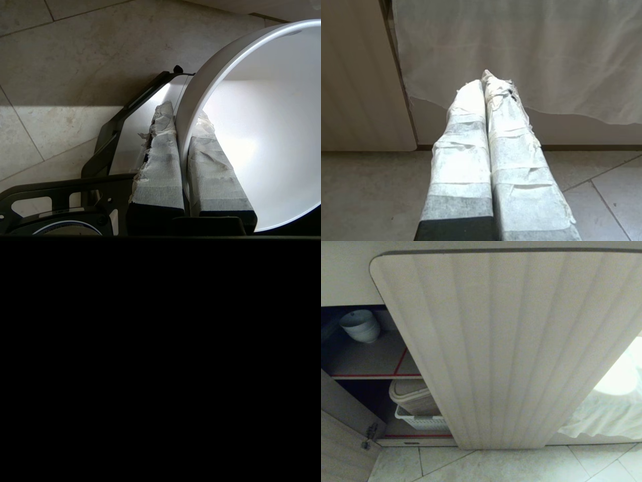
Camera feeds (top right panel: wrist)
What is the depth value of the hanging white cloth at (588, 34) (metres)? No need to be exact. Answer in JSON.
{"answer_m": 0.42}
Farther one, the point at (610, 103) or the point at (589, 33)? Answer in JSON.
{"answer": "point at (610, 103)"}
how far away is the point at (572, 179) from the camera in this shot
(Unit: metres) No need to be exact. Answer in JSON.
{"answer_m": 0.74}
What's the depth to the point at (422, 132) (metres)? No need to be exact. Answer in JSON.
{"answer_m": 0.65}
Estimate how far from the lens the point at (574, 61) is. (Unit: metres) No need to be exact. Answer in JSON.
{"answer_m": 0.46}
